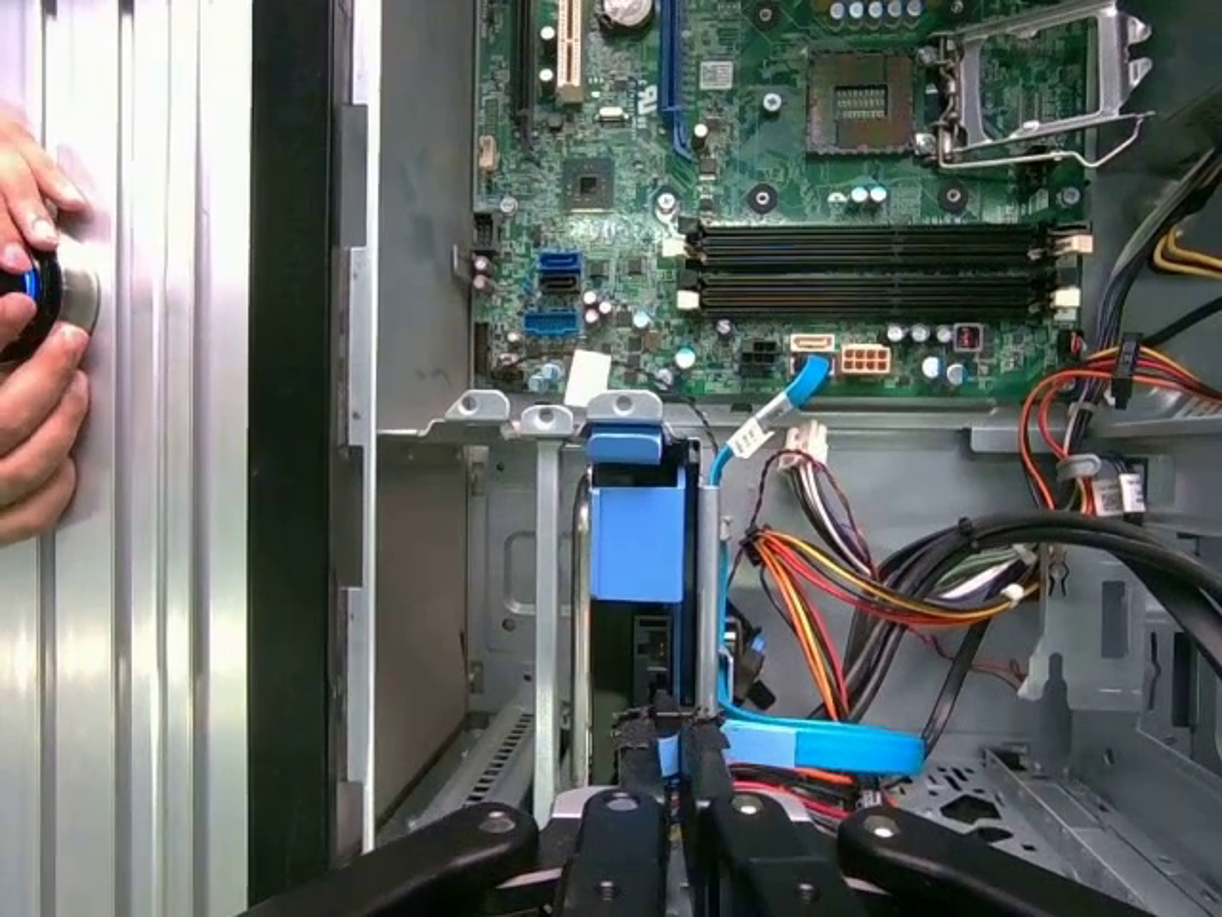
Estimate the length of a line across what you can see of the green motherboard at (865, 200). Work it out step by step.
Real size ~ 24.4 cm
Endpoints: (476, 200), (1083, 200)
Apparent size = 1083 - 476 = 607 px
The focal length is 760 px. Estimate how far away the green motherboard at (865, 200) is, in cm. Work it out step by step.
Depth = focal length * real size / apparent size = 760 * 24.4 / 607 = 30.6 cm
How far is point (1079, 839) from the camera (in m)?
0.23
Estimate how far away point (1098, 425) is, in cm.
27.5
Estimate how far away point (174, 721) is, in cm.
35.7
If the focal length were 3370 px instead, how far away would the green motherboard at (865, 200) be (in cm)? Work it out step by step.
Depth = focal length * real size / apparent size = 3370 * 24.4 / 607 = 135.5 cm
